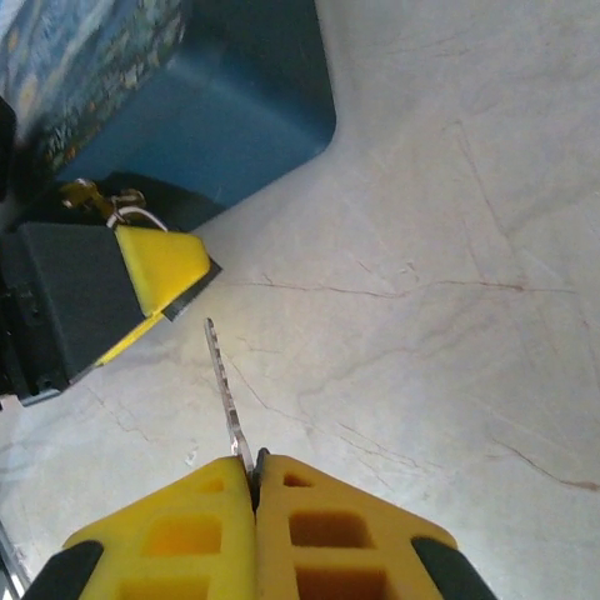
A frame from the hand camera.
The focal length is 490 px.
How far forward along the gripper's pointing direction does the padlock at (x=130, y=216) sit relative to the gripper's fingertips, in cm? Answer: 12.2 cm
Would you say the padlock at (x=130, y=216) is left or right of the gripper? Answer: left
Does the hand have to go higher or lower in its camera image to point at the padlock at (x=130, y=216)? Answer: up
